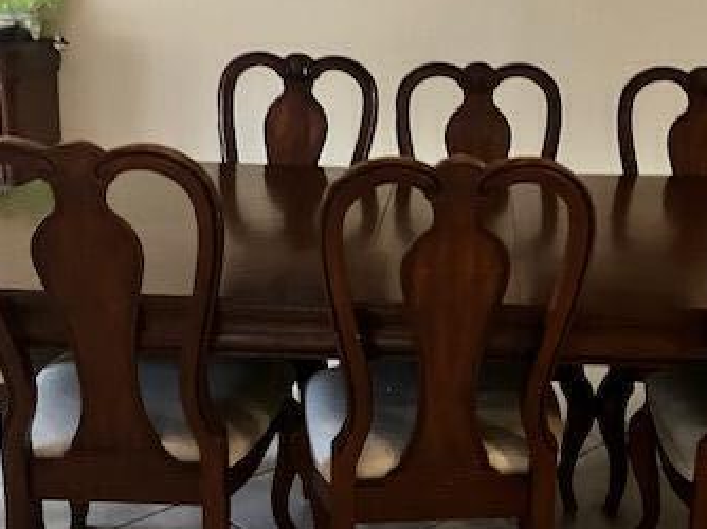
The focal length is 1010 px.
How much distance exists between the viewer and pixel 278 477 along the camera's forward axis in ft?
7.46

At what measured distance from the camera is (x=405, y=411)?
1.89m

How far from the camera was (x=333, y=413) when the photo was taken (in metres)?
1.92

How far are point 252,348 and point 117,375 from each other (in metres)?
0.23

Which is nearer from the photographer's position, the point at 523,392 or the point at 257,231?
the point at 523,392

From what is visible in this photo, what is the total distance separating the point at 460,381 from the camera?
169cm

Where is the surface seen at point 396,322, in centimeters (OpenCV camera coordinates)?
(7, 10, 170)

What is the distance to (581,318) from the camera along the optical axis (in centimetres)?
169

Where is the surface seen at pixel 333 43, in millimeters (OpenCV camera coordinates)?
(-78, -868, 3946)

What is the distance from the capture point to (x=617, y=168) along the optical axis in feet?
13.1

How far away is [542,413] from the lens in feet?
5.74

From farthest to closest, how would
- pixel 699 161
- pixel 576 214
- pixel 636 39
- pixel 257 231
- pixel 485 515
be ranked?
pixel 636 39
pixel 699 161
pixel 257 231
pixel 485 515
pixel 576 214

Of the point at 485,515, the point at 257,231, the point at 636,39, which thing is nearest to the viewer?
the point at 485,515

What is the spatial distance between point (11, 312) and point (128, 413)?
26cm

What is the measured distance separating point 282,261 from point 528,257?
18.5 inches

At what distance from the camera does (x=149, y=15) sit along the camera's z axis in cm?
404

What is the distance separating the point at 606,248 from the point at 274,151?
116 cm

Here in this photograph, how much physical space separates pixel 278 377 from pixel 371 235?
0.34 m

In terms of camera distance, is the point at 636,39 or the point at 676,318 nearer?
the point at 676,318

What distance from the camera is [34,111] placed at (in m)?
3.97

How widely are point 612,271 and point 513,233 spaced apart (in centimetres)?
31

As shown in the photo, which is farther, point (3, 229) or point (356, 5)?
point (356, 5)

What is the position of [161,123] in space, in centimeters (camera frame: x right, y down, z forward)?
(-77, -57, 416)
